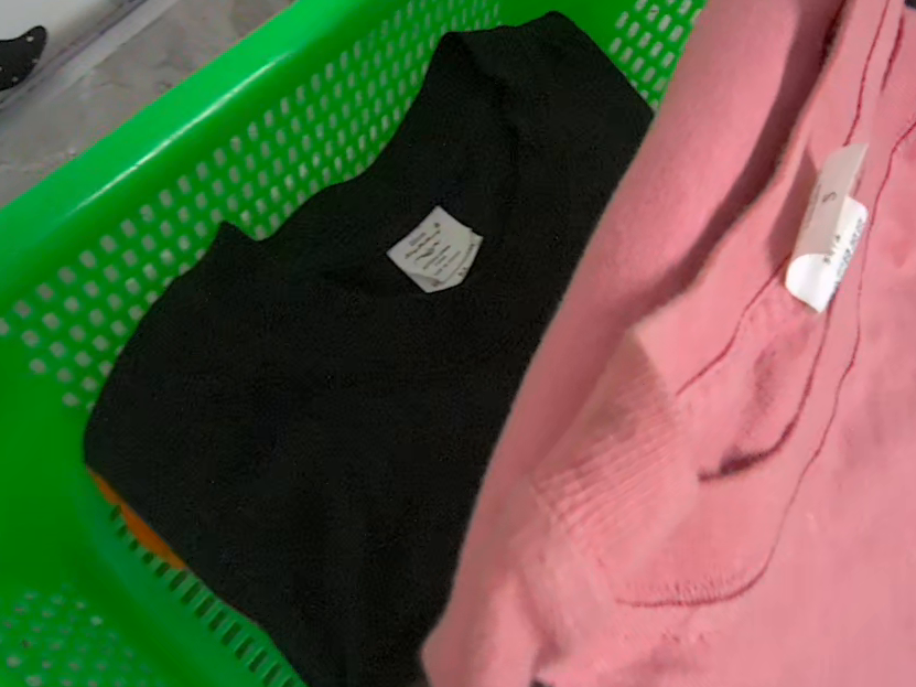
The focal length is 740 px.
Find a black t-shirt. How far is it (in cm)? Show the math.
Pixel: (360, 347)
Edge pixels: (229, 602), (470, 31)
Span in pixels = √((470 − 229)² + (602 − 31)²) = 620 px
True span ≈ 21.5 cm
Depth = focal length × true span ÷ span in pixels = 740 × 21.5 ÷ 620 = 25.7 cm
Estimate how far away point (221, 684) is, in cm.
25.5
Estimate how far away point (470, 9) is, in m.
0.313
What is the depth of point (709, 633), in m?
0.144
